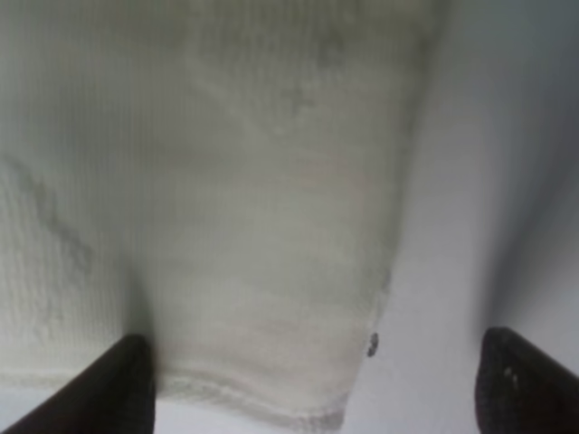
the point at column 287, row 242 depth from viewpoint (centimeters) = 12
the point at column 459, row 271 depth from viewpoint (centimeters) = 12
the point at column 358, row 188 depth from viewpoint (centimeters) = 11
